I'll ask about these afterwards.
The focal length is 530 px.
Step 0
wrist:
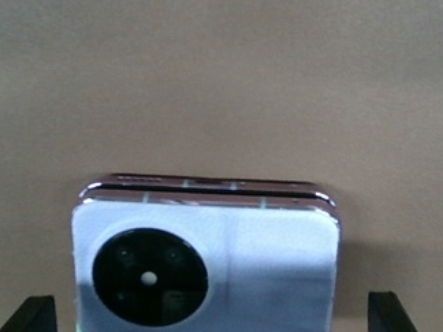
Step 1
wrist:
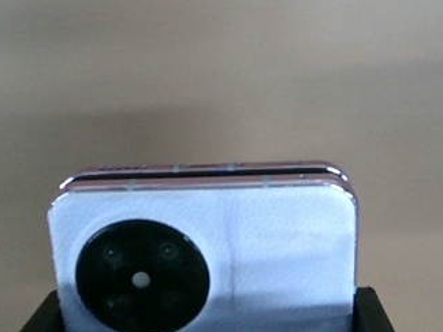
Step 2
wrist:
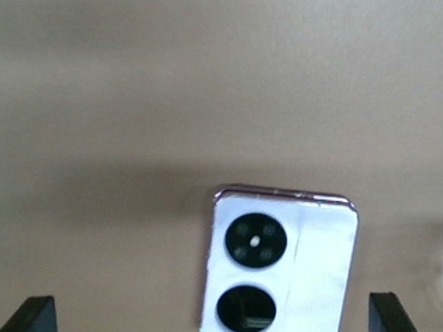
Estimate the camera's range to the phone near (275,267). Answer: 280 mm.
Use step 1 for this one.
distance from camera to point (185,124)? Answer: 252 mm.
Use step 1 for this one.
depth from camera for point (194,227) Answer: 134 mm.
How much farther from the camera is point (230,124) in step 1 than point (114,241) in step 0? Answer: 109 mm.
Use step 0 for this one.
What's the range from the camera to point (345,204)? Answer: 154 mm.
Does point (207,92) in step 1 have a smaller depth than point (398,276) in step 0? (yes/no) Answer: No.
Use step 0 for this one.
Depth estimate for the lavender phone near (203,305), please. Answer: 149 mm.
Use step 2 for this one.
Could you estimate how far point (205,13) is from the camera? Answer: 251 mm.
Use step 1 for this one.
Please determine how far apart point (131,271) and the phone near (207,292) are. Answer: 20 mm.
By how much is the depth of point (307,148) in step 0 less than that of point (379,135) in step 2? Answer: 122 mm.
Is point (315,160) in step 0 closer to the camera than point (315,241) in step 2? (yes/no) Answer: Yes.
